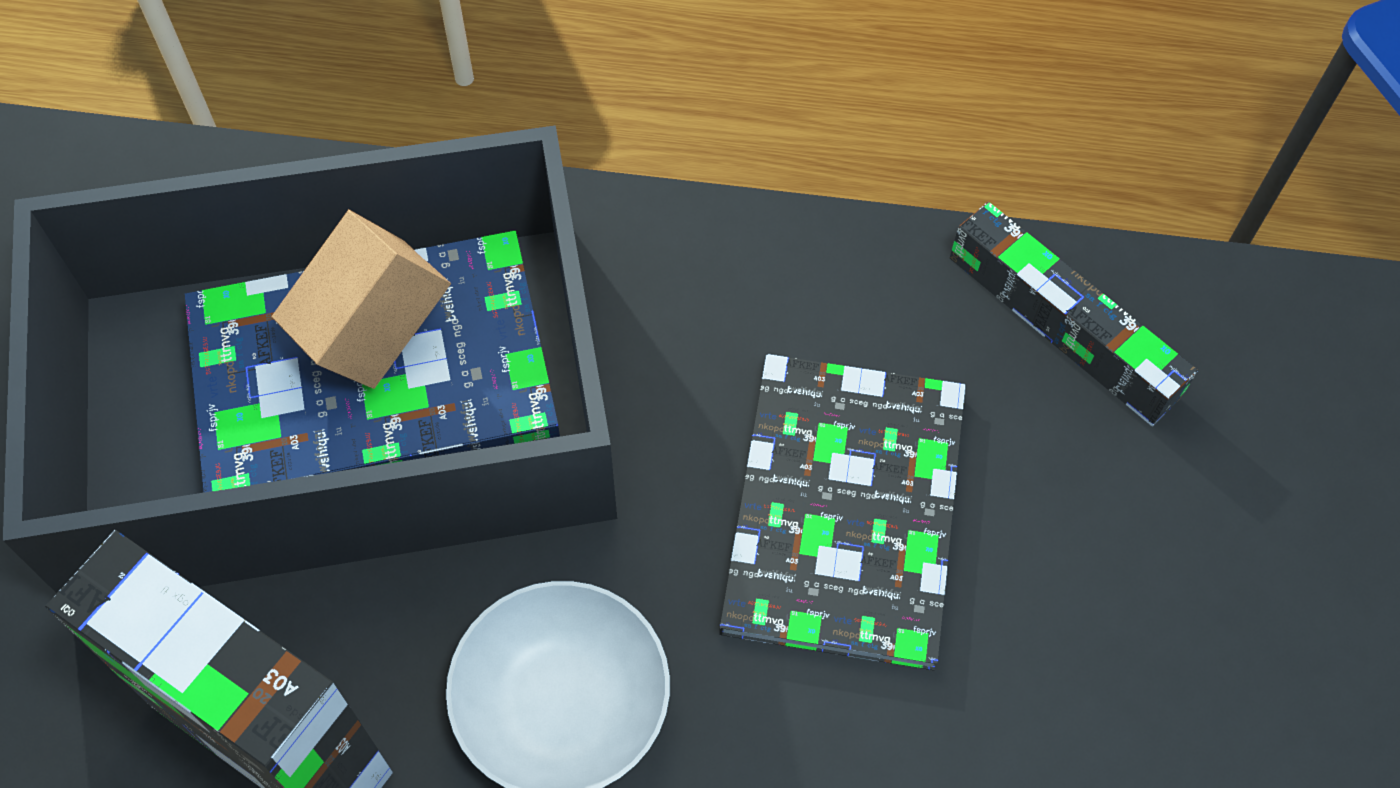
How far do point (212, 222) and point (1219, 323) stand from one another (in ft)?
2.484

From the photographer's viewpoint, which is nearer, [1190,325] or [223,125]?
[1190,325]

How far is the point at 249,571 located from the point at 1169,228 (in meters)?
1.557

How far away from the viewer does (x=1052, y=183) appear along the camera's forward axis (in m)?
2.232

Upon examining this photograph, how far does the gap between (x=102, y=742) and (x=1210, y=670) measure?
2.438 ft

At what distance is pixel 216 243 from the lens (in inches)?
44.46

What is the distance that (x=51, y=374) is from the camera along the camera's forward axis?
1048 mm

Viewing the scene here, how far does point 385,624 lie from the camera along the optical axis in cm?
104.5

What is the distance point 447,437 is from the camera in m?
1.070

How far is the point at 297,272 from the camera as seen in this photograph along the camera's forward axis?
1.133 metres

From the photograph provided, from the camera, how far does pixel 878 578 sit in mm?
1049

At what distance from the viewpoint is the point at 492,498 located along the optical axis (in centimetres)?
101.7

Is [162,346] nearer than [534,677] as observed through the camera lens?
No

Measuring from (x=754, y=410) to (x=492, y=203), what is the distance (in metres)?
0.252

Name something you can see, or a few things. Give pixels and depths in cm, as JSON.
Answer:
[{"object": "box", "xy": [216, 673], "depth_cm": 82.7}, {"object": "book", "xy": [846, 513], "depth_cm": 107.2}]

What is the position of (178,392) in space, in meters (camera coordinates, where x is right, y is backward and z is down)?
(-0.385, -1.124, -0.001)

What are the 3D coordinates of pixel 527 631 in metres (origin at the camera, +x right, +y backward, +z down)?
(-0.117, -1.032, 0.161)

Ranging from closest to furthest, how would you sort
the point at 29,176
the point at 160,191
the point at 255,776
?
the point at 255,776 → the point at 160,191 → the point at 29,176
